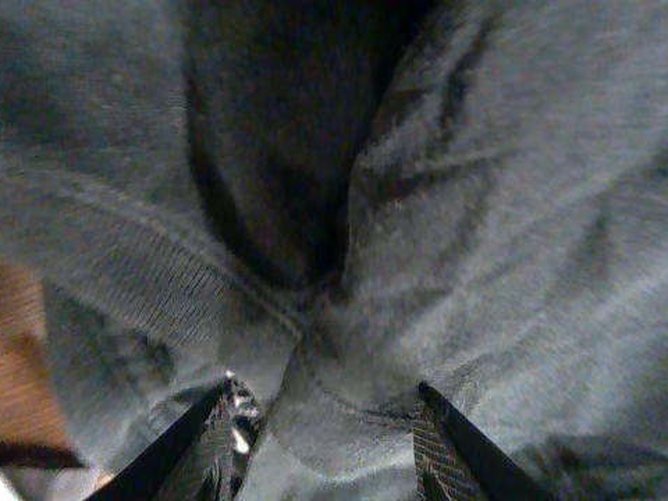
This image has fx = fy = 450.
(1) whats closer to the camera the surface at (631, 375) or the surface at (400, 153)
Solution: the surface at (400, 153)
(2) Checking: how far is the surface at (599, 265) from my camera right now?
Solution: Around 104 mm.
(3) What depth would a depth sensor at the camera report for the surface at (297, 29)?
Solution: About 82 mm from the camera.
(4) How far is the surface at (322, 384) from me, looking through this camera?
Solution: I'd say 103 mm.
